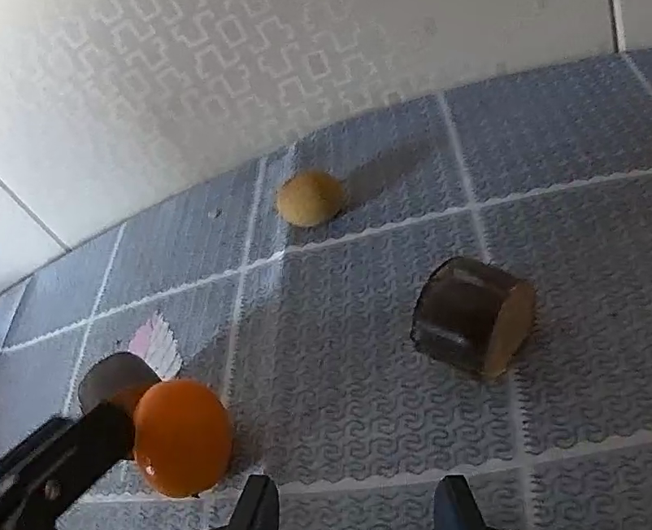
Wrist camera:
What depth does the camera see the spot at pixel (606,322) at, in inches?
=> About 5.5 inches
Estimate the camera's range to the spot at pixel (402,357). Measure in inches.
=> About 6.4 inches
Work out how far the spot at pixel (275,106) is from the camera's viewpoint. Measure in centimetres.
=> About 27.8 centimetres
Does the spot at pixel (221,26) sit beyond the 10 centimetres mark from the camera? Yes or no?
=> Yes
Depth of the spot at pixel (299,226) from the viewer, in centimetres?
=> About 22.4 centimetres
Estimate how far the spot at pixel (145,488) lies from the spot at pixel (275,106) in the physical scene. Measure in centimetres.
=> About 21.0 centimetres
